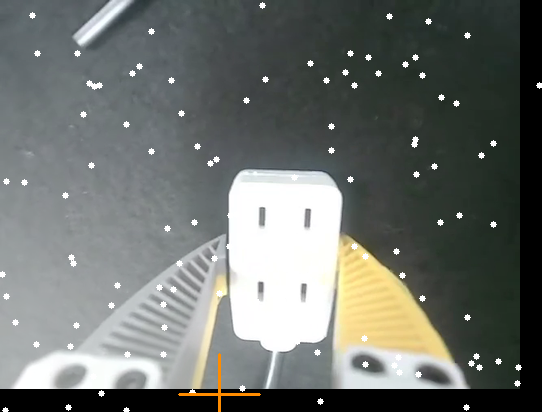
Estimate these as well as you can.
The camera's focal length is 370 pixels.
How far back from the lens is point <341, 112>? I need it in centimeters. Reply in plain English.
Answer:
It's about 12.2 cm away.
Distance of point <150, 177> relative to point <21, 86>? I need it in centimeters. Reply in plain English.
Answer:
Somewhere around 5.2 cm.
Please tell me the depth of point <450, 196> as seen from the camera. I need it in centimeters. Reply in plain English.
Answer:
Its depth is about 12.9 cm.
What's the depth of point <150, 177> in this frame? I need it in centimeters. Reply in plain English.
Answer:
Roughly 13.3 cm.
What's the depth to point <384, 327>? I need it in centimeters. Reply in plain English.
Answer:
That's 8.7 cm.
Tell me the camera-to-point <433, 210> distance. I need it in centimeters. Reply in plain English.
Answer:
Roughly 13.1 cm from the viewpoint.
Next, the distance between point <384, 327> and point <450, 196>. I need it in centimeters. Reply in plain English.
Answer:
Around 6.4 cm.
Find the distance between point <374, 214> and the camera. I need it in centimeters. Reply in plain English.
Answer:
It's roughly 13.3 cm from the lens.
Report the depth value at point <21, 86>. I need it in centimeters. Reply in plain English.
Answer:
Close to 12.6 cm.
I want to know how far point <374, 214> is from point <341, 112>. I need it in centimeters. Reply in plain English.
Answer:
Estimated: 3.9 cm.
